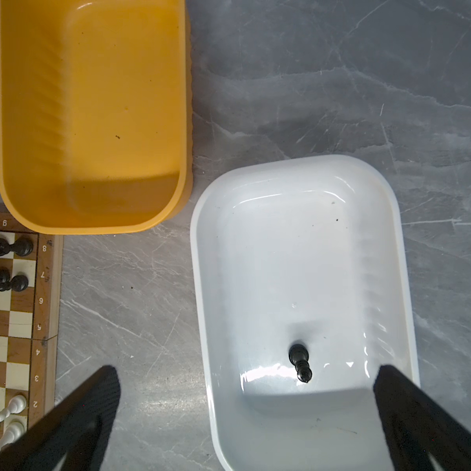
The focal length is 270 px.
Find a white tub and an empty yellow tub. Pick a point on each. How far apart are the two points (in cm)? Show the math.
White tub: pixel (387, 285), depth ≈ 22.2 cm
Empty yellow tub: pixel (90, 122), depth ≈ 28.4 cm
Offset across the image ≈ 32.3 cm
Depth offset = 28.4 - 22.2 = 6.2 cm
Straight-line distance = √(offset across the image² + depth offset²) = √(32.3² + 6.2²) = 32.9 cm
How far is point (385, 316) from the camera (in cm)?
23.5
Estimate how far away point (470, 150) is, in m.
0.261
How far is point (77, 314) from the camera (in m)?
0.287
